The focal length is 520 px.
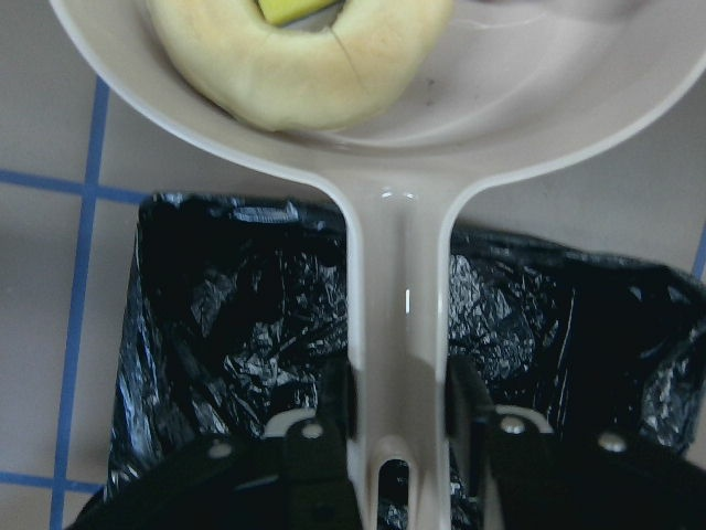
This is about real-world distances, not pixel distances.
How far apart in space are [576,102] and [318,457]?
16.4cm

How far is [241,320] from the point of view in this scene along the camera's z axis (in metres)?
0.329

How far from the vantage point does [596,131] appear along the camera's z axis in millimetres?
164

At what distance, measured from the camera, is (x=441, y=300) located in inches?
6.09

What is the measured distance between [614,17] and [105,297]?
0.360 m

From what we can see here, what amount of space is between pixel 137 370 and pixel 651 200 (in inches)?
15.52

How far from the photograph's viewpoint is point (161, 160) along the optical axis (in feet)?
1.218

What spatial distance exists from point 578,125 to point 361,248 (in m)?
0.088

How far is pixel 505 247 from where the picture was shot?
0.343 meters

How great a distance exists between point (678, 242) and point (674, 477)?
1.233 feet

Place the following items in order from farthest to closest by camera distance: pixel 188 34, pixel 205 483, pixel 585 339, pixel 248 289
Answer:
1. pixel 585 339
2. pixel 248 289
3. pixel 188 34
4. pixel 205 483

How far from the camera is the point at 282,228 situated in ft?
1.061

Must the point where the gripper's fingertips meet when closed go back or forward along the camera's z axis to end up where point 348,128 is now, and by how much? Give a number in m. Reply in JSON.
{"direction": "forward", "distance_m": 0.047}

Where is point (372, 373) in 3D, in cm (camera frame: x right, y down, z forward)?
(0.3, 3.4, 15.9)

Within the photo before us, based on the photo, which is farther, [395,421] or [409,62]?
[409,62]

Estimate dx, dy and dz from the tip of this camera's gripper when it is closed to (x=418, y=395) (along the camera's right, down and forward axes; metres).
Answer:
(0.006, 0.002, -0.002)

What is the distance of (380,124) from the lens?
20.6cm

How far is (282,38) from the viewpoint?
0.615 ft

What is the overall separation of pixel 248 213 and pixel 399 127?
0.142 meters

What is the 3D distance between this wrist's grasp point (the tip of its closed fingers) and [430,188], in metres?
0.064

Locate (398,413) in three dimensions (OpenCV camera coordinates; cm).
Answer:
(1.2, 4.7, 16.2)

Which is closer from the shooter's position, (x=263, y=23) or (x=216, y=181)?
(x=263, y=23)

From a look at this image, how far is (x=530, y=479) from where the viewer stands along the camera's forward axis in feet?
0.287

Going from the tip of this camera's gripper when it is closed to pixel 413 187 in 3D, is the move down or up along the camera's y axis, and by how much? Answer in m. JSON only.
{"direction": "up", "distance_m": 0.063}

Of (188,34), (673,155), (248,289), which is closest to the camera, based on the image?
(188,34)

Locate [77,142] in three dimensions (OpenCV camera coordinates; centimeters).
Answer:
(-20.3, -8.6, 36.8)

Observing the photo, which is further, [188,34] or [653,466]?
[188,34]
